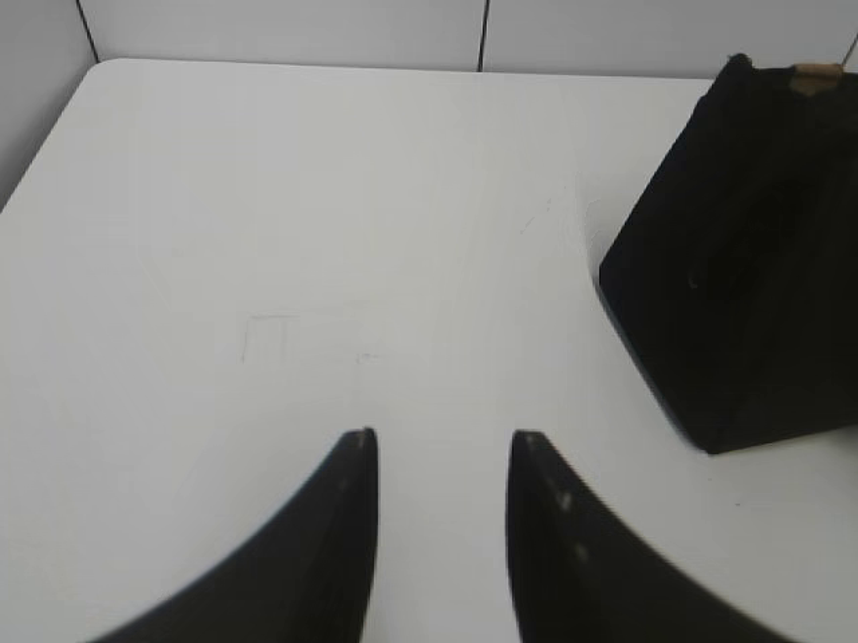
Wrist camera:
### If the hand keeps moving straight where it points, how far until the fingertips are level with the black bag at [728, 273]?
257 mm forward.

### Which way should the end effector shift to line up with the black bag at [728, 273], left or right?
That's right.

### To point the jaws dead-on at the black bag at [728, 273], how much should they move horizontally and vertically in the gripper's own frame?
Move 166 mm right and 49 mm down.

